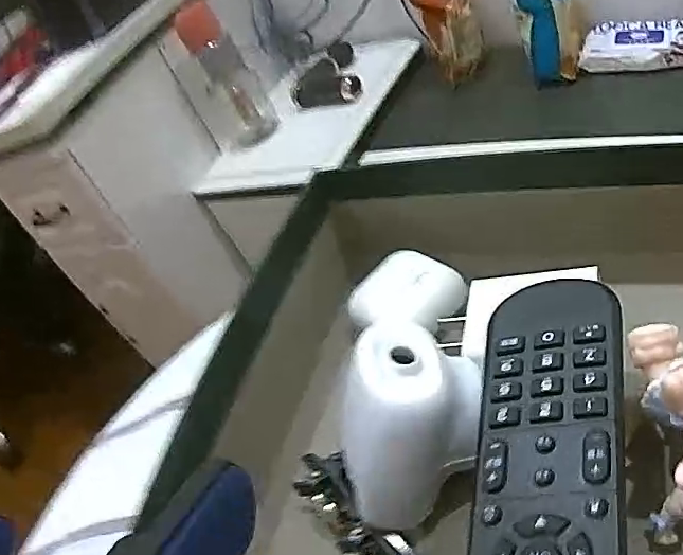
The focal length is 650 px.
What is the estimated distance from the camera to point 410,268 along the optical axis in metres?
0.27

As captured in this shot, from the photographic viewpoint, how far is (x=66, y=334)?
1.75m

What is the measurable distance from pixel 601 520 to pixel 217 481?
99 millimetres

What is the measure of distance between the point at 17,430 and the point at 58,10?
1.17 meters

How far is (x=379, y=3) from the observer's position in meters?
1.10

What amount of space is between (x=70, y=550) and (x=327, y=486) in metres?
0.16

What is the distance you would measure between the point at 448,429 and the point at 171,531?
0.12m

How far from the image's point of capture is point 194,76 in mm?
1046

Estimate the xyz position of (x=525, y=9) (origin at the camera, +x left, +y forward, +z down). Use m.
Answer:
(-0.242, 0.838, -0.380)

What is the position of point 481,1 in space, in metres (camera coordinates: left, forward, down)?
(-0.214, 1.013, -0.465)

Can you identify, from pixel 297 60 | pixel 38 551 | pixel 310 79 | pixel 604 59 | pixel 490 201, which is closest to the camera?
pixel 490 201

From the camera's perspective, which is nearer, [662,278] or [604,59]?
[662,278]

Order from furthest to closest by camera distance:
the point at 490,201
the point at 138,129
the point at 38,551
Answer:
1. the point at 138,129
2. the point at 38,551
3. the point at 490,201

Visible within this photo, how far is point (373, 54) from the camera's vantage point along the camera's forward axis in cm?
113.9

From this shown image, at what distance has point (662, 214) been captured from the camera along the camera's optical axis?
0.23 meters

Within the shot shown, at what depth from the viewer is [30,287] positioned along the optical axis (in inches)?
64.73

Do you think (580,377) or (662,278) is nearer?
(580,377)

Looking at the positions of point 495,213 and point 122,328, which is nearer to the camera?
point 495,213

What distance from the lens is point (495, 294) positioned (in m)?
0.24

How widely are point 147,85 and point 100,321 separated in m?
0.98

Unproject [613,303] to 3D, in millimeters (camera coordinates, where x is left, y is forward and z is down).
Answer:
(-84, 191, 8)

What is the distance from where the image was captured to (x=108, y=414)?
1.51m

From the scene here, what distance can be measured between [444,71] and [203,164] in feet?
1.45
